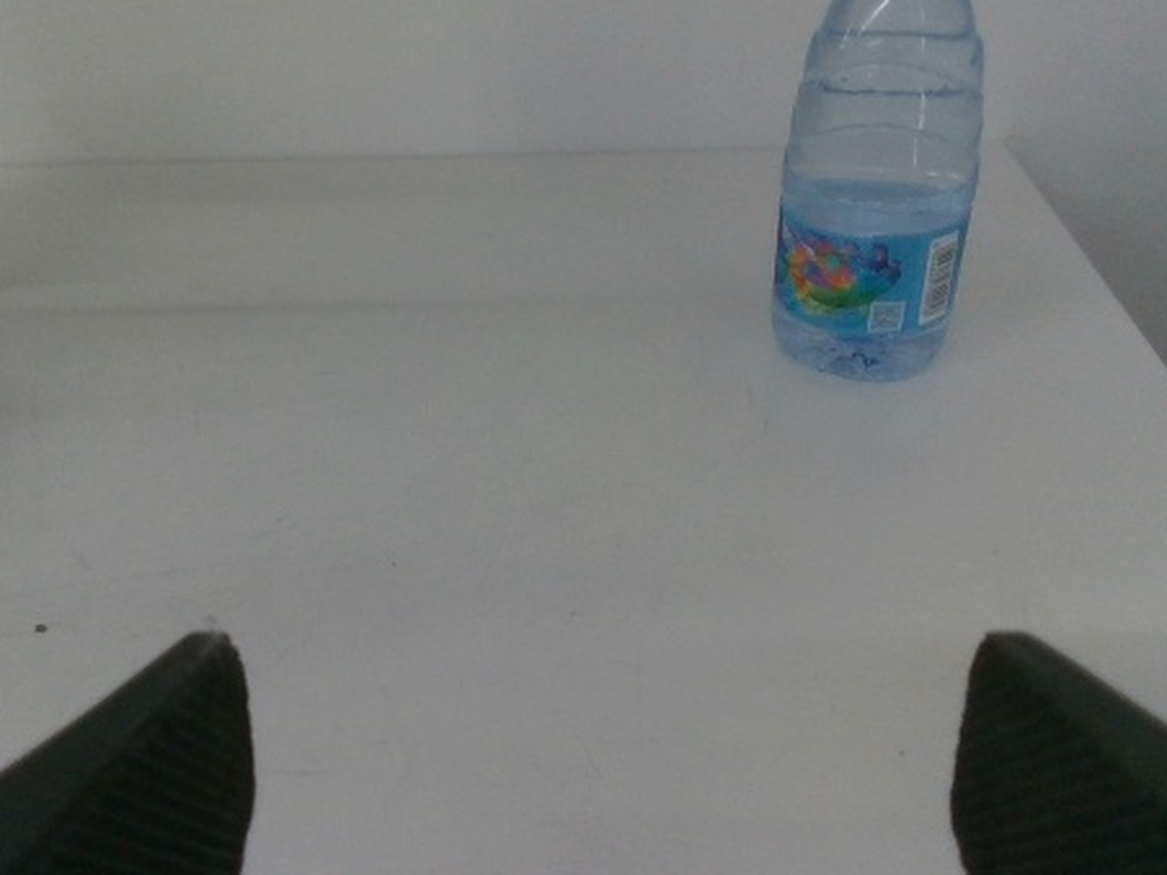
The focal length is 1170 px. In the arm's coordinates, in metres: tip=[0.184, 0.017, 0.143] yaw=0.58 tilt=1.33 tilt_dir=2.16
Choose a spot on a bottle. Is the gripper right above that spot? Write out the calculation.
Bottle: at (889, 104)
Going straight down, the gripper lands: below the picture
Offset right in the picture ≈ 0.104 m
Offset up in the picture ≈ 0.292 m
Picture right, in the arm's axes = (cos(yaw), sin(yaw)) = (cos(0.58), sin(0.58)) = (0.836, 0.548)
Picture up, in the arm's axes = (-sin(yaw), cos(yaw)) = (-0.548, 0.836)
Move = offset right × picture right + offset up × picture up = 0.104 × (0.836, 0.548) + 0.292 × (-0.548, 0.836) = (-0.073, 0.301) m
Goal = tip + move = (0.184, 0.017) + (-0.073, 0.301) = (0.111, 0.318) m
Distance to move = √((-0.073)² + 0.301²) = 0.310 m
Lined up (within 0.02 m)? 0.310 ≥ 0.02, so no
